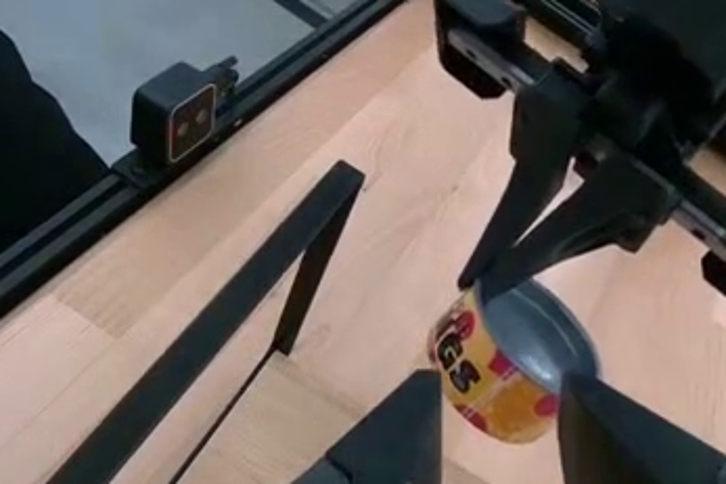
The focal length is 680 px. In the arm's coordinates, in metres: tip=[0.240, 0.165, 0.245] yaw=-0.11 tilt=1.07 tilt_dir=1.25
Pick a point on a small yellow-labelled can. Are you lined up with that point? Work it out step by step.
Small yellow-labelled can: pixel (501, 369)
Where the gripper would land, going straight down: below the picture
Error right in the picture ≈ 0.059 m
Error up in the picture ≈ 0.089 m
Picture right, in the arm's axes = (cos(yaw), sin(yaw)) = (cos(-0.11), sin(-0.11)) = (0.994, -0.110)
Picture up, in the arm's axes = (-sin(yaw), cos(yaw)) = (0.110, 0.994)
Move = error right × picture right + error up × picture up = 0.059 × (0.994, -0.110) + 0.089 × (0.110, 0.994) = (0.068, 0.082) m
New position = tip + move = (0.240, 0.165) + (0.068, 0.082) = (0.308, 0.247) m
Distance to move = √(0.068² + 0.082²) = 0.107 m
Lined up (within 0.02 m)? 0.107 ≥ 0.02, so no
